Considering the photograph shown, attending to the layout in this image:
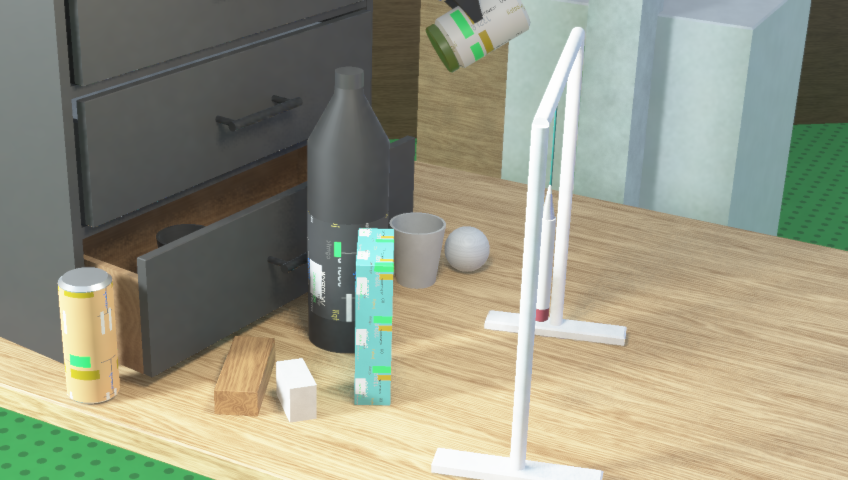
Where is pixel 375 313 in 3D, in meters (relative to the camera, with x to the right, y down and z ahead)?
(-0.049, 0.074, 1.369)

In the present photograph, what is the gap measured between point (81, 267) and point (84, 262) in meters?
0.01

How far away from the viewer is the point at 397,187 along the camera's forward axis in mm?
1724

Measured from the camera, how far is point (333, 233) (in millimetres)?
1456

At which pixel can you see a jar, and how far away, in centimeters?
[479,36], 188.9 centimeters

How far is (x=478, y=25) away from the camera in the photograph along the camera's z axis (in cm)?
188.5

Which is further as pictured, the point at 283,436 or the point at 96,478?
the point at 96,478

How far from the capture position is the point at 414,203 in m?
1.92

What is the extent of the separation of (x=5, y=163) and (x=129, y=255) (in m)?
0.24

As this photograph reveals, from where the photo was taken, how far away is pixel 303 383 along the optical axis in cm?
137.1

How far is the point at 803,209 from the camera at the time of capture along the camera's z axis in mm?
3995

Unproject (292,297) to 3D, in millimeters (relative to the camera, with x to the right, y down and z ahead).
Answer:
(-153, 67, 1595)

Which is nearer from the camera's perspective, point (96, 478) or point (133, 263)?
point (133, 263)

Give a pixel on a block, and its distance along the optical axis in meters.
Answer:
[245, 376], 1.402 meters

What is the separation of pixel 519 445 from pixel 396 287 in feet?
1.42

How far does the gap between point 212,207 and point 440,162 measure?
1858mm

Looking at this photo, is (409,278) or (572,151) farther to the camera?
(409,278)

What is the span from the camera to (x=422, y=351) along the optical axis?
1.52 meters

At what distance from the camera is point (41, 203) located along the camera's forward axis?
1404mm
